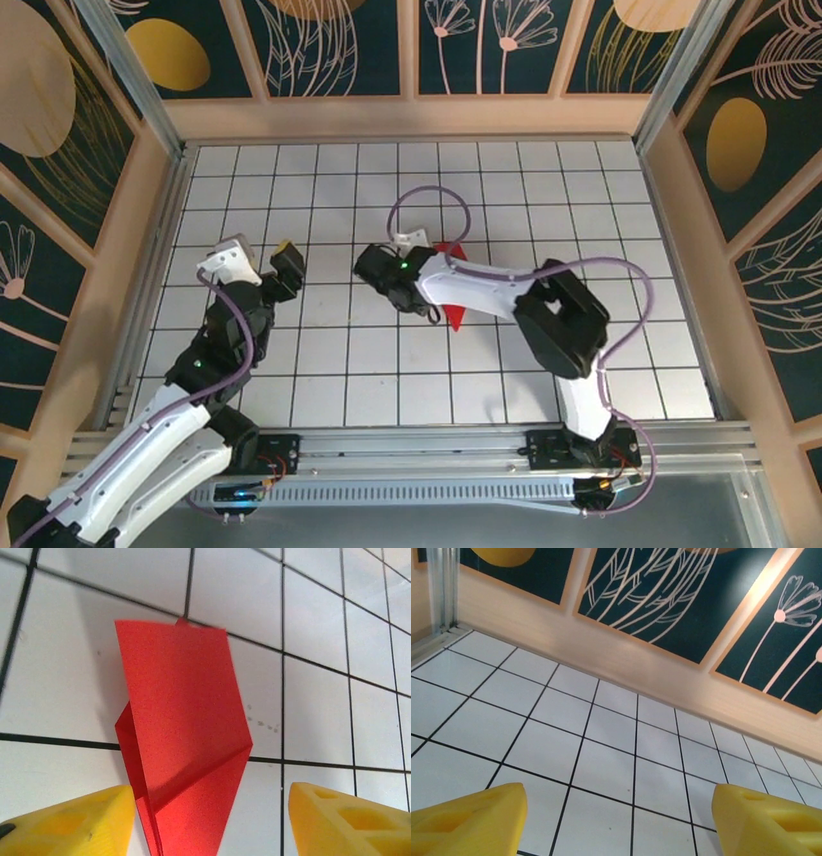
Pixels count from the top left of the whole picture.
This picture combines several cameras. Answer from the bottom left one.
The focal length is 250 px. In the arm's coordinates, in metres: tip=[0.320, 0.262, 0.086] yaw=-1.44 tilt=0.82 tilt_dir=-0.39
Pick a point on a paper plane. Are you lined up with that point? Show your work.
Paper plane: pixel (186, 721)
Where the gripper would land, going straight down: (160, 785)
Error right in the image ≈ 0.017 m
Error up in the image ≈ 0.039 m
Image right, in the arm's axes = (cos(yaw), sin(yaw)) = (cos(-1.44), sin(-1.44)) = (0.130, -0.991)
Image up, in the arm's axes = (-sin(yaw), cos(yaw)) = (0.991, 0.130)
Move = error right × image right + error up × image up = 0.017 × (0.130, -0.991) + 0.039 × (0.991, 0.130) = (0.041, -0.012) m
New position = tip + move = (0.320, 0.262) + (0.041, -0.012) = (0.361, 0.250) m
Length of the move = √(0.041² + (-0.012)²) = 0.043 m
Lined up (within 0.02 m)? 0.043 ≥ 0.02, so no
